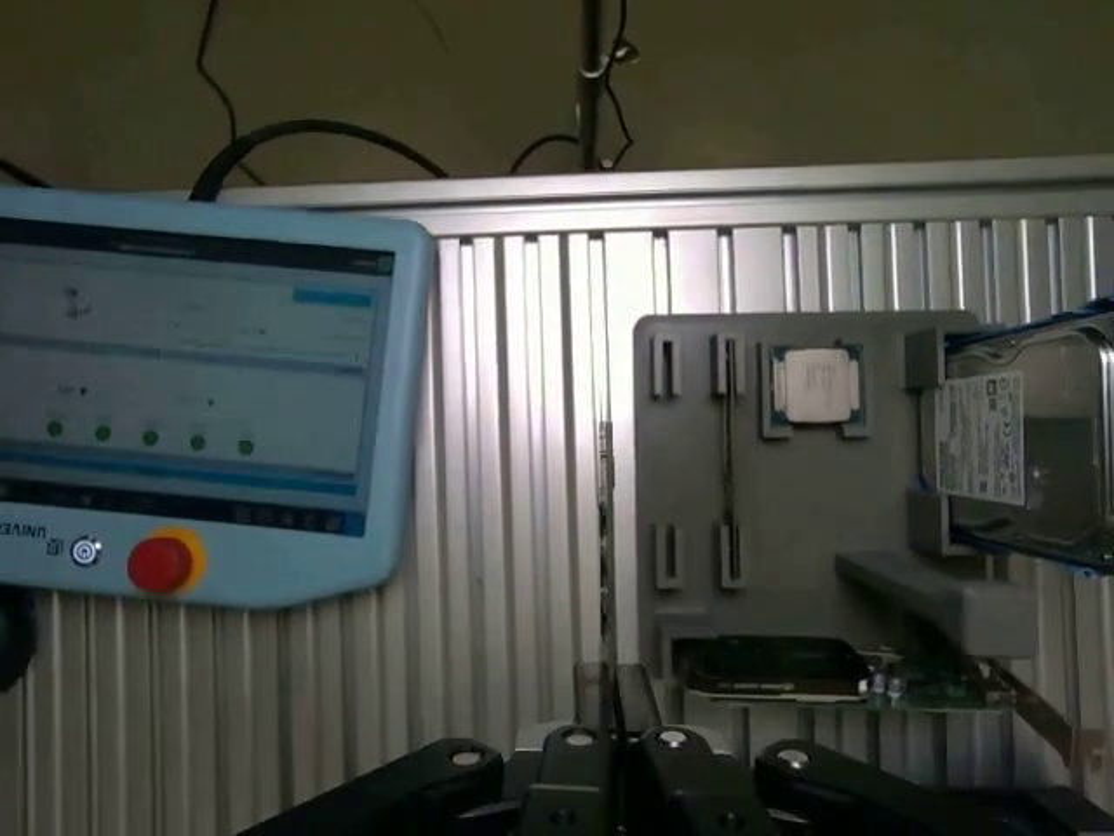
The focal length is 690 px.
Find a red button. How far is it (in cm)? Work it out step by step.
Location: (161, 565)
Endpoints: (160, 539), (160, 593)
Span in pixels = 593 − 539 = 54 px
True span ≈ 2.9 cm
Depth = focal length × true span / span in pixels = 690 × 2.9 / 54 = 37.1 cm
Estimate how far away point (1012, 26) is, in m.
1.274
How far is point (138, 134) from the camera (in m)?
1.313
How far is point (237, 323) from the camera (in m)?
0.394
